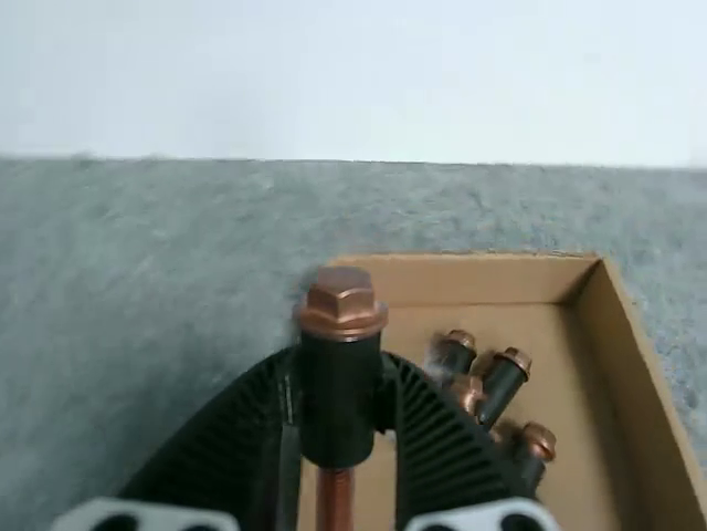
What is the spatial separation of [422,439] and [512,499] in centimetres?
2.0

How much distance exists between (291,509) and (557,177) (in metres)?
0.30

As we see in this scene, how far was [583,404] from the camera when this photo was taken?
26.0cm

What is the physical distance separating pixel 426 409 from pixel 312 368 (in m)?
0.03

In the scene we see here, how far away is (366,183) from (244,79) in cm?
11.4

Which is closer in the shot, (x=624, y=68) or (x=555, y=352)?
(x=555, y=352)

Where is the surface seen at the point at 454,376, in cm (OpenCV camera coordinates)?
(4.3, 5.4, 24.3)

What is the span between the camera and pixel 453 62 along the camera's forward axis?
1.102 ft

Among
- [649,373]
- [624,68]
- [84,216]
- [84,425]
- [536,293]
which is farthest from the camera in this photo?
[84,216]

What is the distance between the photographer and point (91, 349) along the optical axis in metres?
0.29

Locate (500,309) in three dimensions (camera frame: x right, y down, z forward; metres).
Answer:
(0.081, 0.026, 0.300)

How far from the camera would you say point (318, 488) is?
4.96 inches

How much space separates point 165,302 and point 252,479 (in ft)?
0.84

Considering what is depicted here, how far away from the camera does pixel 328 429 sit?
4.53 inches

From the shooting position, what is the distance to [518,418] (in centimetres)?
25.5

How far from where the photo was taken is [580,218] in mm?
355

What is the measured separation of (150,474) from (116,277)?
28.1 centimetres

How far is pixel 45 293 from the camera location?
0.32 m

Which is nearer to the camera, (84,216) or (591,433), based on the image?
(591,433)

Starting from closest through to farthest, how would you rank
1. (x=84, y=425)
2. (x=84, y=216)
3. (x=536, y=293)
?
(x=84, y=425)
(x=536, y=293)
(x=84, y=216)

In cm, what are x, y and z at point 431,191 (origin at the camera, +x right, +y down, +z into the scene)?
(4.9, -5.6, 37.6)

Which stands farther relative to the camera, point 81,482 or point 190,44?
point 190,44

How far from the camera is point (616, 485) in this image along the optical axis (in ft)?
0.77
